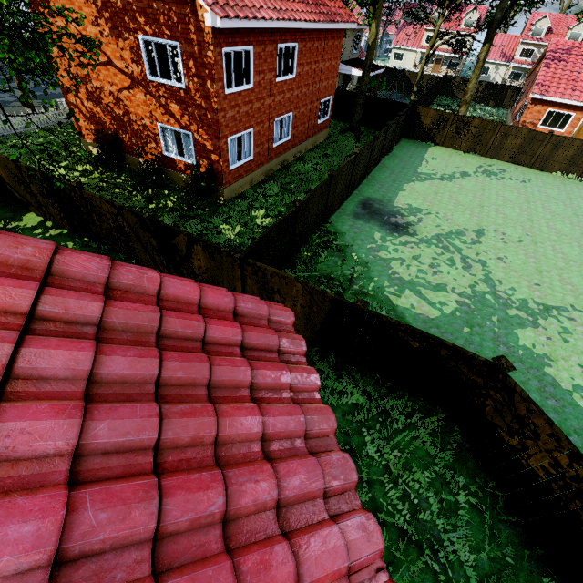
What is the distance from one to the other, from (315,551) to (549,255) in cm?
1674

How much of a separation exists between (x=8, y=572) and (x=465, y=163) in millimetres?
26780

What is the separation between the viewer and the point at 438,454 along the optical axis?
6824 mm

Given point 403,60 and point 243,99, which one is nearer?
point 243,99

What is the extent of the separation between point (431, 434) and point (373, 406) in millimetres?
1500

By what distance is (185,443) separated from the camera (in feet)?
7.77

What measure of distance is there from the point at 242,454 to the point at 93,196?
10058 millimetres

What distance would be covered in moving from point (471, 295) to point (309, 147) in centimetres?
1500

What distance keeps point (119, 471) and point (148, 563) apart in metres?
0.57

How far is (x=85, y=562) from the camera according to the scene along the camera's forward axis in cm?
164

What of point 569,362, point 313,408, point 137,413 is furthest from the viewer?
point 569,362

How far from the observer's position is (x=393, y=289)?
10.9 m

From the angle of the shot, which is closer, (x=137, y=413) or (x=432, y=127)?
(x=137, y=413)

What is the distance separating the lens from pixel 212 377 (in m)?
2.93

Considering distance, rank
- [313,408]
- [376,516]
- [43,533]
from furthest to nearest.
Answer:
[376,516]
[313,408]
[43,533]

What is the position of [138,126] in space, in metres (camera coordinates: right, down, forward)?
(-7.27, -7.88, 13.90)

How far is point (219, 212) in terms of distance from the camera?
13.6 m

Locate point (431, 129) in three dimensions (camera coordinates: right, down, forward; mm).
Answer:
(11265, -13026, 23484)

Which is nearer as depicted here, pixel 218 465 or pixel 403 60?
pixel 218 465

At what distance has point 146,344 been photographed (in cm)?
281

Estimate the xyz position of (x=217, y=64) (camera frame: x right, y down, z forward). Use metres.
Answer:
(-2.70, -8.25, 10.59)

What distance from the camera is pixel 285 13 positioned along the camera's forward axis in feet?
39.5

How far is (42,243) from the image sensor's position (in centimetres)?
284
